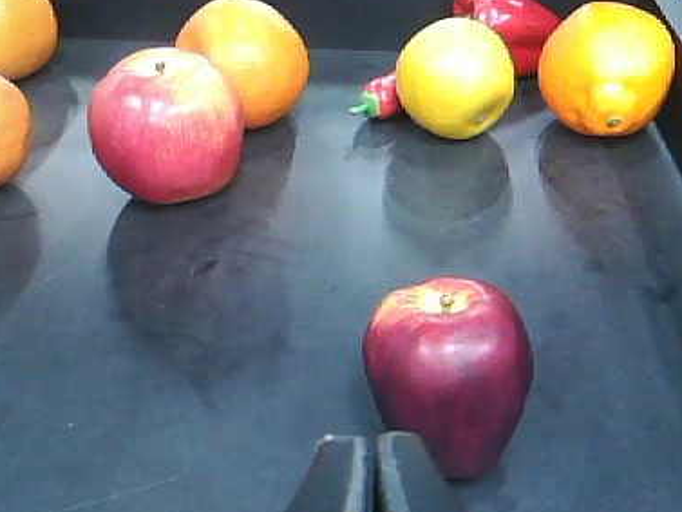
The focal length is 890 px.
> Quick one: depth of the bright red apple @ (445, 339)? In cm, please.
The camera is 36.4 cm from the bright red apple @ (445, 339).
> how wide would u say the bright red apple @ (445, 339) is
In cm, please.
6.9 cm wide.
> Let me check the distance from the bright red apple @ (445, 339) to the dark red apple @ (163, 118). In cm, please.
About 26.1 cm.
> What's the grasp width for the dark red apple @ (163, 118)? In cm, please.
Around 9.4 cm across.
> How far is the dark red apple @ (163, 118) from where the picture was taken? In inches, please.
Roughly 21.1 in from the viewpoint.
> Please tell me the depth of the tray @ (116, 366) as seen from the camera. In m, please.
Roughly 0.467 m from the viewpoint.
